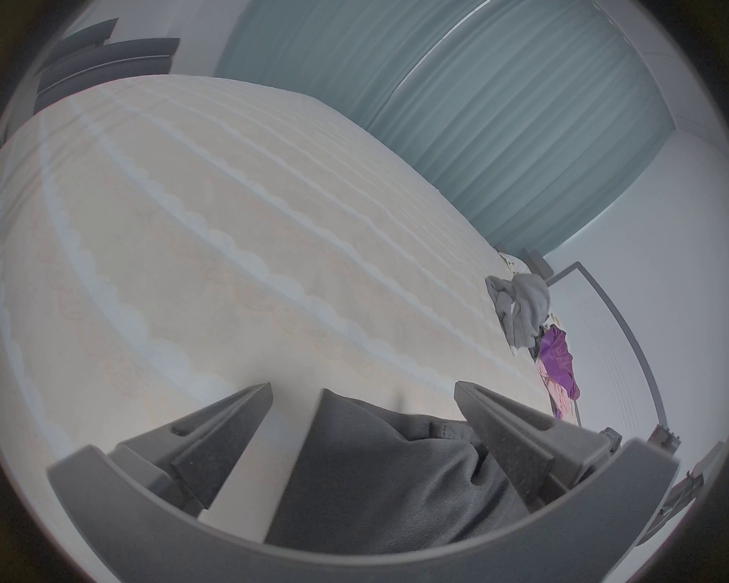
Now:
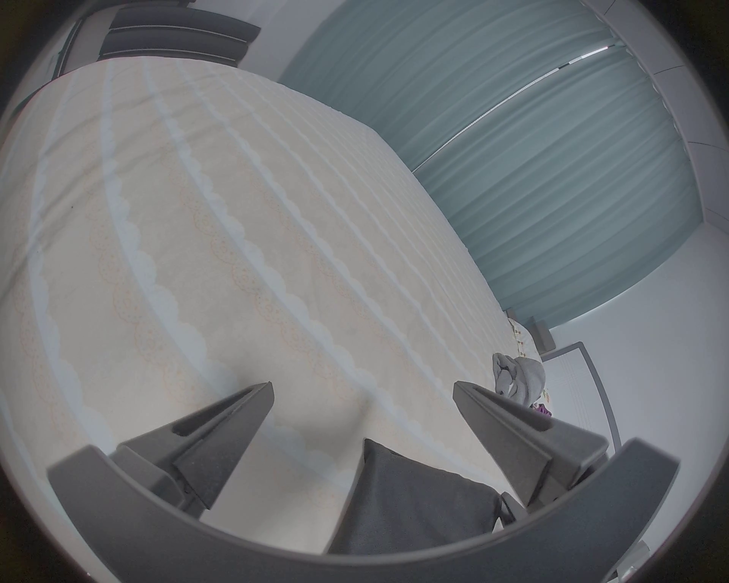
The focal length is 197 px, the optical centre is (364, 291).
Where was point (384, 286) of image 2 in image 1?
[318, 200]
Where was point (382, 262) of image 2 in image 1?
[315, 182]
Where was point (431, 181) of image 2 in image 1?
[388, 132]
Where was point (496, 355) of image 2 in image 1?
[489, 279]
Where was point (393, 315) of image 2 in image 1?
[332, 225]
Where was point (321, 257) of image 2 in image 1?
[231, 178]
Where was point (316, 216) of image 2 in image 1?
[229, 151]
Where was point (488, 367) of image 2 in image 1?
[481, 290]
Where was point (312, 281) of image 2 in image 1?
[218, 196]
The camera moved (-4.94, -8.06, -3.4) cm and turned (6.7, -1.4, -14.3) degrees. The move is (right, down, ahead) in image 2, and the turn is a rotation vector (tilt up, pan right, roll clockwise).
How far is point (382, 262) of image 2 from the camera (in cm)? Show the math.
Match in image 1: (315, 182)
Lens distortion: too large to triangulate
Depth by eye ≈ 27.7 cm
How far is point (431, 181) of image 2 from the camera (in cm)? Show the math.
Match in image 1: (388, 132)
Lens distortion: too large to triangulate
Depth by eye ≈ 122.3 cm
